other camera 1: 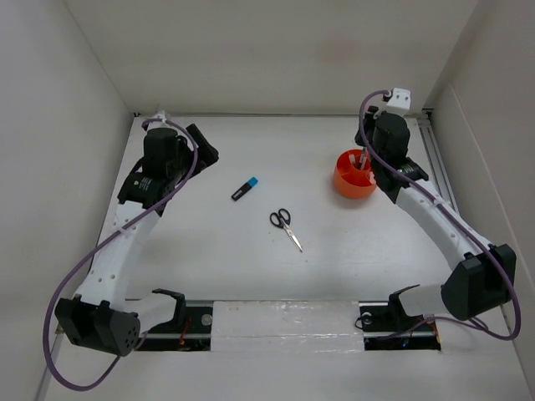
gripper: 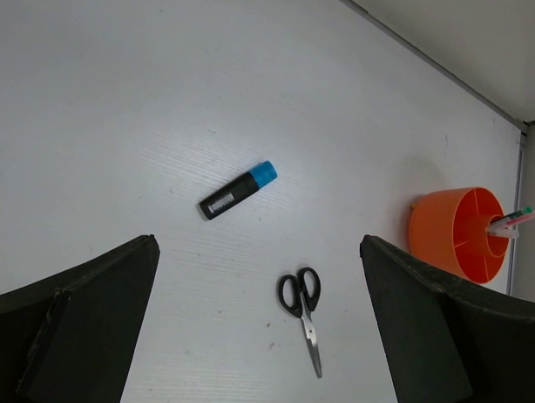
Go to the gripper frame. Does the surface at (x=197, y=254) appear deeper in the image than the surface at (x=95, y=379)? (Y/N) Y
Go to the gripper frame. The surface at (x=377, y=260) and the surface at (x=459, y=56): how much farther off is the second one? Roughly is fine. Relative to the camera, the surface at (x=459, y=56) is deeper than the surface at (x=377, y=260) by 19 inches.
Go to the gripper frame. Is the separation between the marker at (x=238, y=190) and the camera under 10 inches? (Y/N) N
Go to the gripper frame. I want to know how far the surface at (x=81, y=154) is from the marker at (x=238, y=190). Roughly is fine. In the real scene, the surface at (x=81, y=154) and the marker at (x=238, y=190) are separated by 7 inches, point to point.
